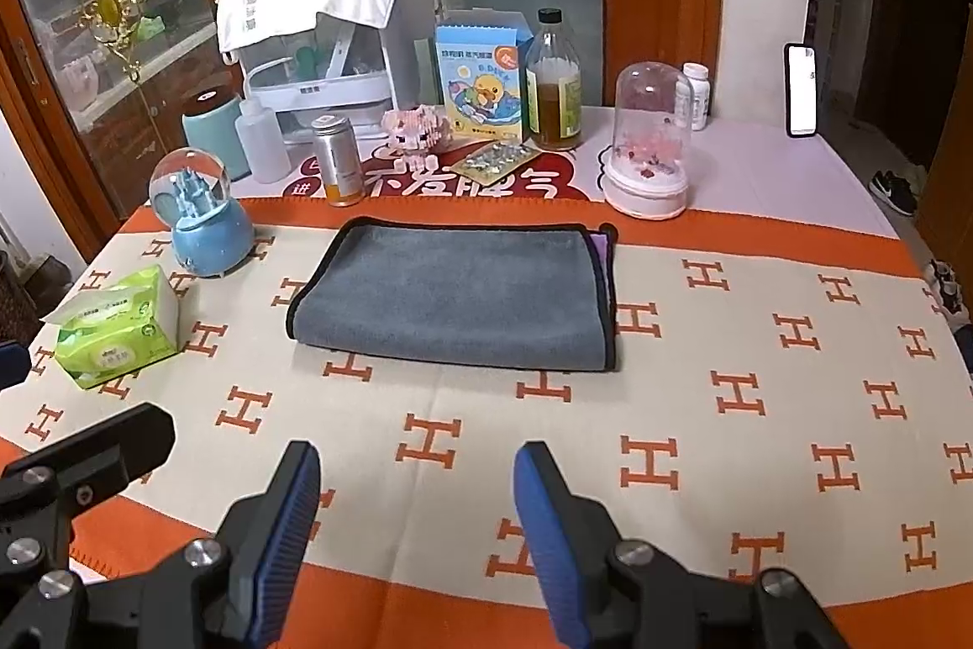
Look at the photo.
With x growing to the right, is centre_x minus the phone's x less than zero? yes
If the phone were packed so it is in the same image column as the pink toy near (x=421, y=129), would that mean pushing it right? no
